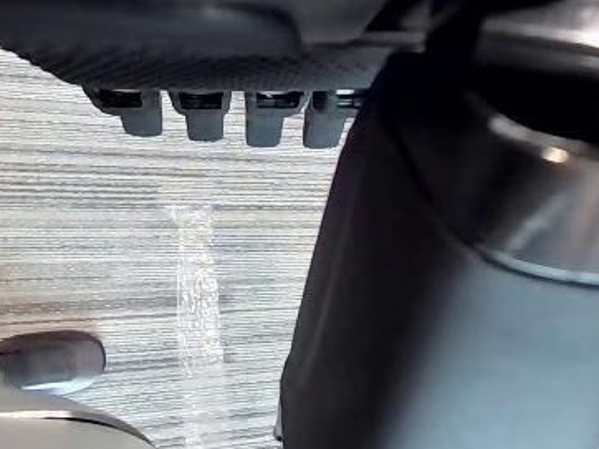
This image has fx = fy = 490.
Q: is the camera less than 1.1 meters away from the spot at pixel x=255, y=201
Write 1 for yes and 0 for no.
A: 1
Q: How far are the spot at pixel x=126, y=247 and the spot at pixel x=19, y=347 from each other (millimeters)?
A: 142 millimeters.
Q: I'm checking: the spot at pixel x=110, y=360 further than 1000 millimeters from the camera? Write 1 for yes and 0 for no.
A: 0
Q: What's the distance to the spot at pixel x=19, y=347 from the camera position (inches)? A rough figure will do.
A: 18 inches.
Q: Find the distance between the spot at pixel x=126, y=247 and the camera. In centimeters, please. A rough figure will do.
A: 52 centimeters.
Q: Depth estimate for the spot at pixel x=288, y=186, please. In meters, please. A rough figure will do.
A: 0.60 meters.
